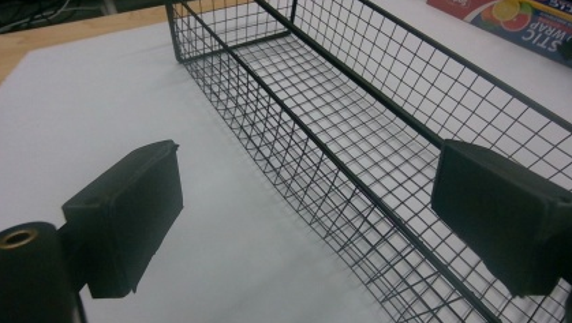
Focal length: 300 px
What depth does the camera see the box near <522, 19> at? Answer in cm.
41.2 cm.

Tell me how much more distant the spot at pixel <253, 108> is than the spot at pixel <197, 180>. Answer in cm.
5.4 cm.

How far is the spot at pixel <253, 108> away from the box near <522, 19>? Answer in cm.
41.3 cm.

the camera and the spot at pixel <535, 126> less than 18 cm apart? Reply YES or NO.
NO.

Is the spot at pixel <516, 96> nearer the camera than the spot at pixel <167, 101>, or is it the reverse?
The spot at pixel <516, 96>.

Is the spot at pixel <176, 51> further back in the scene than the spot at pixel <311, 171>? Reply YES or NO.
YES.

